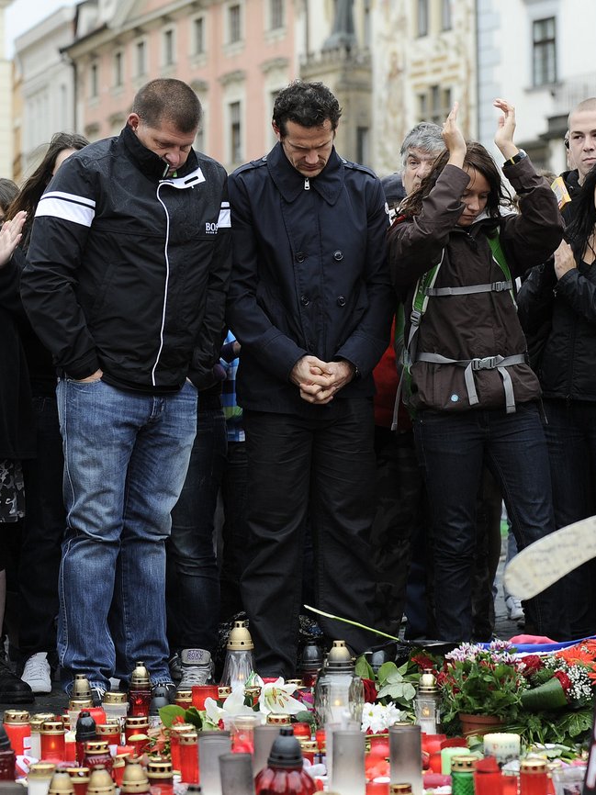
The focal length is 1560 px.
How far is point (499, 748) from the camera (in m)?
4.156
